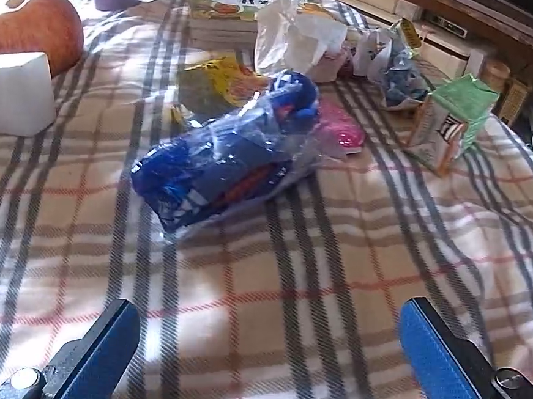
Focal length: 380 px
Operator: Is the white plastic bag @ 297,41 positioned on the right or on the left of the green milk carton @ 453,123, as seen in the image?
a) right
b) left
Robot: b
Operator: Imagine someone sliding the green milk carton @ 453,123 over to the apple @ 35,30. Right or left, in the image?
a) left
b) right
Robot: a
Operator: With respect to the picture book @ 245,4, is the white tissue roll @ 6,94 on the right or the left as seen in the photo?
a) right
b) left
Robot: b
Operator: To place the green milk carton @ 453,123 at the crumpled blue plastic bag @ 226,160, which direction across the image would it travel, left or right?
a) right
b) left
Robot: b
Operator: in terms of distance from the camera, is the apple @ 35,30 farther or closer than the picture book @ 245,4?
a) closer
b) farther
Robot: a
Operator: To be at the picture book @ 245,4, must the white plastic bag @ 297,41 go farther from the camera or closer to it?
a) closer
b) farther
Robot: b
Operator: The crumpled blue plastic bag @ 226,160 is staying where it is; to get the white plastic bag @ 297,41 there, must it go farther from the camera or closer to it?
a) closer
b) farther
Robot: a
Operator: Which way does the picture book @ 245,4 have to go in the picture to reach the green milk carton @ 453,123? Up or down?
a) down
b) up
Robot: a
